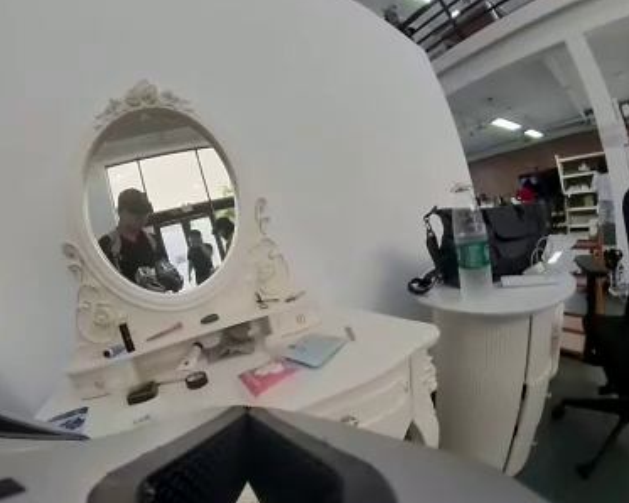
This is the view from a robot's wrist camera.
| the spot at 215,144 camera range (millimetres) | 725 |
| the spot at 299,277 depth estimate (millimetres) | 830 |
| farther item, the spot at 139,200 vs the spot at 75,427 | spot at 139,200 |
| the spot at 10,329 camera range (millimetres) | 355 |
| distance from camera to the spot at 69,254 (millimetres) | 489 |
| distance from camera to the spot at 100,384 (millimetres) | 407 |
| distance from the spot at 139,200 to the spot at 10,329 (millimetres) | 533 |
